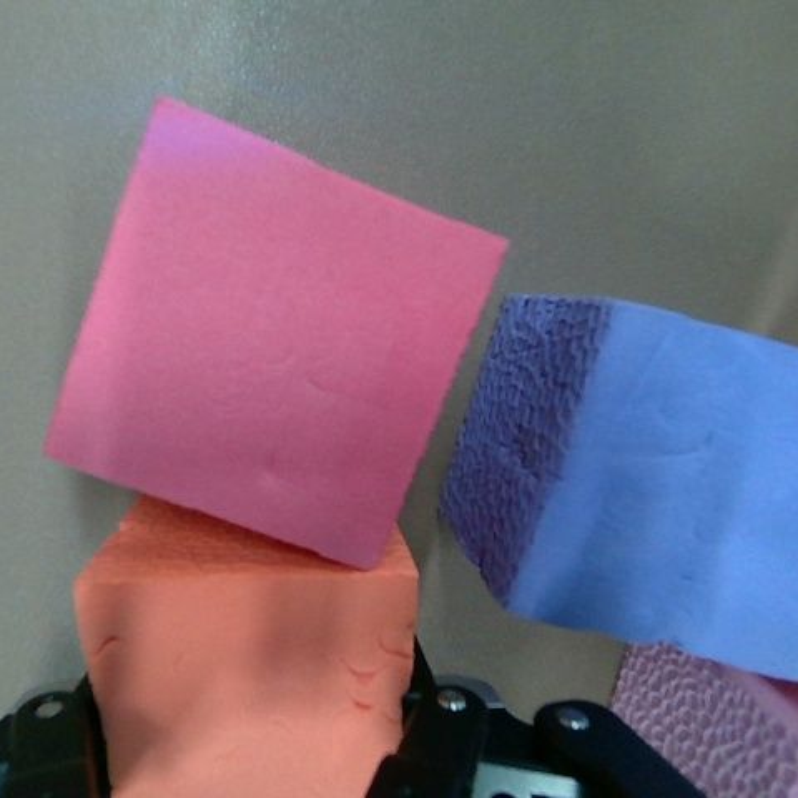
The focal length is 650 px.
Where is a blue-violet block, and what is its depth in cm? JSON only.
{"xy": [655, 481], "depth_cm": 11.1}
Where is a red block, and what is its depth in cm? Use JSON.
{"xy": [275, 389], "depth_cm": 9.7}
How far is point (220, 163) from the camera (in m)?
0.09
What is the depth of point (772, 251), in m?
0.16
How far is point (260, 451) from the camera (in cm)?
9.8
